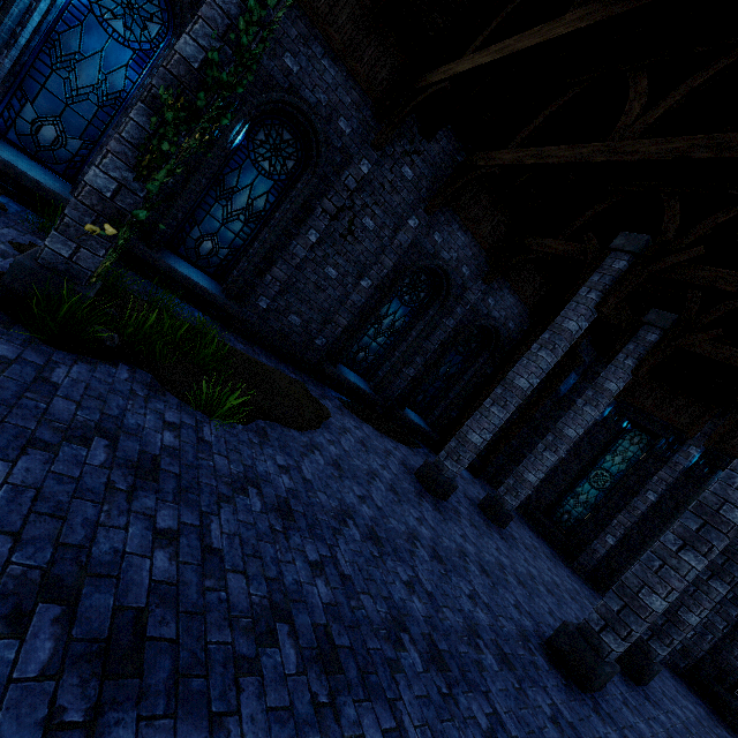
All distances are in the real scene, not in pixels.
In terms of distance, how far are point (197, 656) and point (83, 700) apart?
0.60 metres

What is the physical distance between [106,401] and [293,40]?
742cm

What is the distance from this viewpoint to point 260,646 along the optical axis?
99.6 inches

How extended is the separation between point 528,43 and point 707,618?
14.1 metres

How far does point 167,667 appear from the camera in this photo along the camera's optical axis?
2055 mm

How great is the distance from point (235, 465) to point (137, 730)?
8.29ft

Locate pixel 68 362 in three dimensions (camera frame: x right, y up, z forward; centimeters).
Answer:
(-301, 6, 370)

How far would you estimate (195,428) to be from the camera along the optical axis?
4242 millimetres

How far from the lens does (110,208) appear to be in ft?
12.8

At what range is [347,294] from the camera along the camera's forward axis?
9633mm

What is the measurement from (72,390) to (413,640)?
4.06 metres

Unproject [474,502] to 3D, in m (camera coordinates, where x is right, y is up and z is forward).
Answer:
(3.13, -3.95, 10.94)

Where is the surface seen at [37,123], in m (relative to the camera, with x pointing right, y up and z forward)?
(-5.71, 4.22, 6.36)

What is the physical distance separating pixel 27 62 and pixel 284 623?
29.8 ft

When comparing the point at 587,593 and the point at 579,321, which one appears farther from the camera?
the point at 587,593

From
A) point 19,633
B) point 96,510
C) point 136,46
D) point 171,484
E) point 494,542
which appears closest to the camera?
point 19,633

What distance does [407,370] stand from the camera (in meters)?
11.5

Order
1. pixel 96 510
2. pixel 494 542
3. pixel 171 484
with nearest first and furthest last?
1. pixel 96 510
2. pixel 171 484
3. pixel 494 542

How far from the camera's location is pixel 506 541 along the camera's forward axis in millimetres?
9594

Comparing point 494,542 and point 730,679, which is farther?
point 730,679

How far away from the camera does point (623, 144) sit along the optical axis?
5.91 m

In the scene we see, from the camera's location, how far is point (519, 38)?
218 inches

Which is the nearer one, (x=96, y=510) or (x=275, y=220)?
(x=96, y=510)
